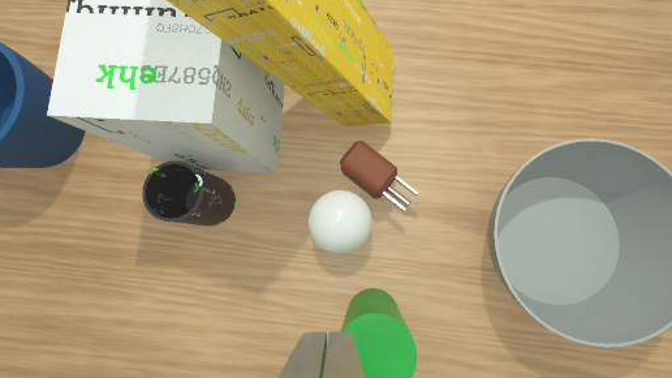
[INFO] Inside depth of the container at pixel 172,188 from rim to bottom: 5 cm
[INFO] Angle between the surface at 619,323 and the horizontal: 77°
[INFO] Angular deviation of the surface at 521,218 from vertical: 90°
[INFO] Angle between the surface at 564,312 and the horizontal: 71°
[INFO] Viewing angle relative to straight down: 10°
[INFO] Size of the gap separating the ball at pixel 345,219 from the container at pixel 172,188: 6 cm
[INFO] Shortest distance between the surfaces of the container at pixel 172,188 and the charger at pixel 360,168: 8 cm
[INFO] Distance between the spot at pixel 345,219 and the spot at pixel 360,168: 3 cm
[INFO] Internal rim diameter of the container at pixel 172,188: 3 cm
